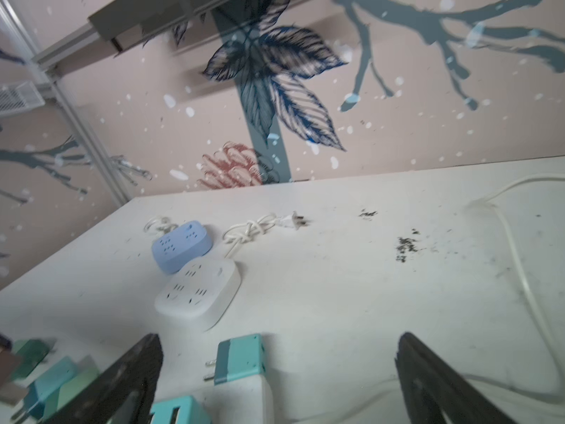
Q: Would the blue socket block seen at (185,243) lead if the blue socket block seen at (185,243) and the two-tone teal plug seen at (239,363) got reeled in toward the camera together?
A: No
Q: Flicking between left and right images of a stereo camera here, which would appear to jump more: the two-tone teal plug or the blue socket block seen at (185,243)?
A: The two-tone teal plug
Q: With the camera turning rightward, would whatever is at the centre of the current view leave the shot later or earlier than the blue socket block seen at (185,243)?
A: Later
